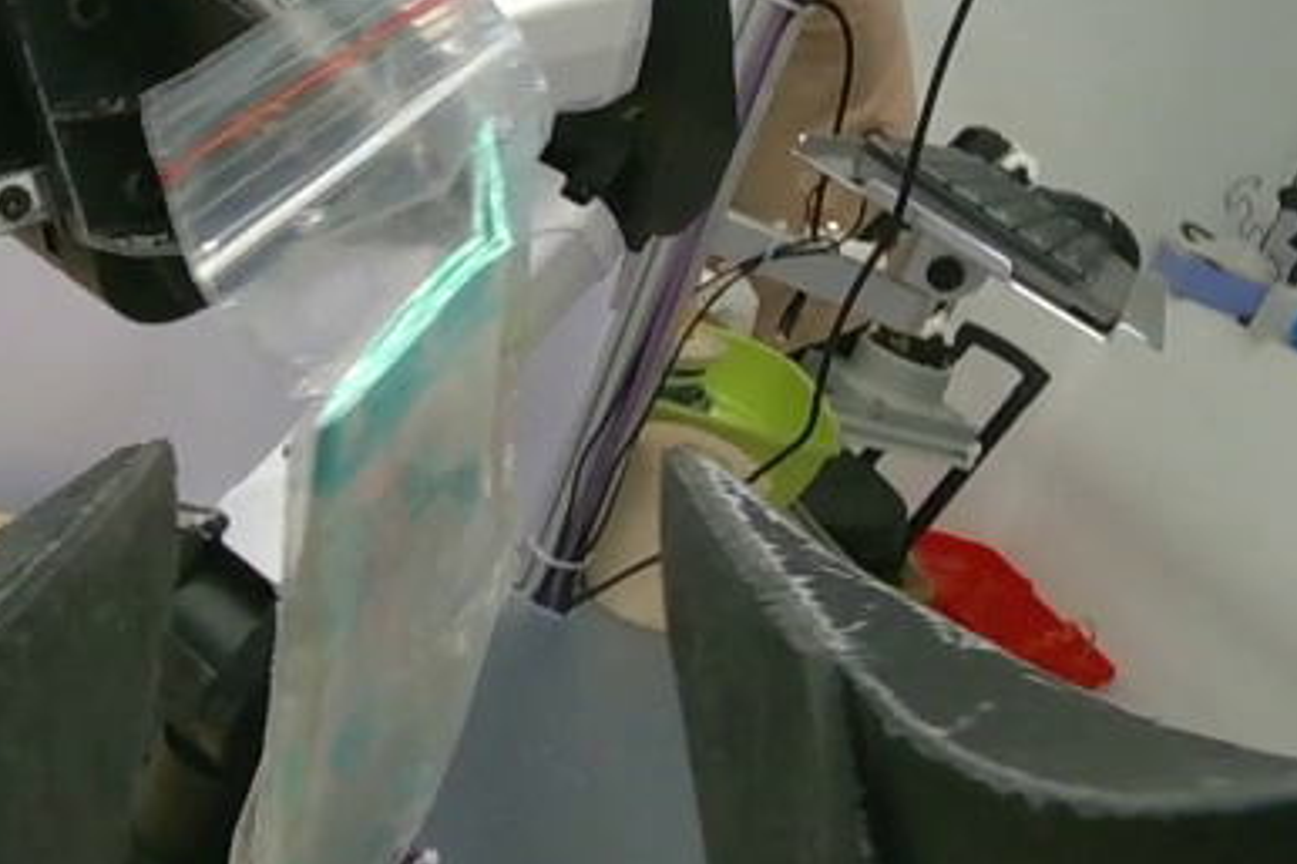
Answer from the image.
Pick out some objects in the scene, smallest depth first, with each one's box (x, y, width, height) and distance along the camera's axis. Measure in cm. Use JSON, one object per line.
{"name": "black keyboard", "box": [864, 138, 275, 195], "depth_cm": 67.8}
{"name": "green bowl", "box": [652, 326, 191, 182], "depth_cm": 112.0}
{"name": "red plastic bag", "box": [914, 531, 202, 158], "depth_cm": 295.1}

